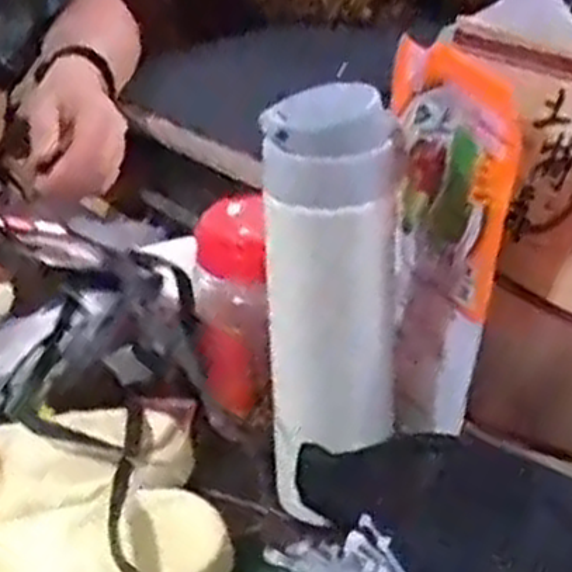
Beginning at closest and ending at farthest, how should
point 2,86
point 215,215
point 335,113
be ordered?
1. point 335,113
2. point 215,215
3. point 2,86

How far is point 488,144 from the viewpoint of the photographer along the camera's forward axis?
51.8cm

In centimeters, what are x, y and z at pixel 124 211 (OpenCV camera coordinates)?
(-13.9, -6.4, 95.5)

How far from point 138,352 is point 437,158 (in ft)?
0.904

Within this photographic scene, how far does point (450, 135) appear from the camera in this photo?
1.833 ft

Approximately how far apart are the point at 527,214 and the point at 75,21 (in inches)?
23.26

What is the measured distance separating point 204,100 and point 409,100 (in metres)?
0.921

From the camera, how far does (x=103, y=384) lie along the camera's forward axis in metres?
0.756

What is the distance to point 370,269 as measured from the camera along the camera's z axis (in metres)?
0.525

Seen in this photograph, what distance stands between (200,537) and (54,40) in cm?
61.9

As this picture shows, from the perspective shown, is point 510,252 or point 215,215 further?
point 215,215

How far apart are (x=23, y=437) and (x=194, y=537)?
0.448ft

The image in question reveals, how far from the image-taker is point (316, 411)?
55.5cm

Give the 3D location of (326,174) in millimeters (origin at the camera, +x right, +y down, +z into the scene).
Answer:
(19, -51, 505)

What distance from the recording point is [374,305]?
53.5cm

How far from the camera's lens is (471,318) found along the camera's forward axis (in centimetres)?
54.0

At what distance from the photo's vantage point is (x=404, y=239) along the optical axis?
616mm

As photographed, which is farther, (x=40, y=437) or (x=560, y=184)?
(x=40, y=437)

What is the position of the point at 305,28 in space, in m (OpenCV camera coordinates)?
(0.023, -0.293, 1.262)

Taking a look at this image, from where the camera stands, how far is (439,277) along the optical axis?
1.867ft

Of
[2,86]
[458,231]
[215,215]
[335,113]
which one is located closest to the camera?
[335,113]

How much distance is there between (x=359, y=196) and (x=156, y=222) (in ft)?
1.495

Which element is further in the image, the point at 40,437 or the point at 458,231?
the point at 40,437
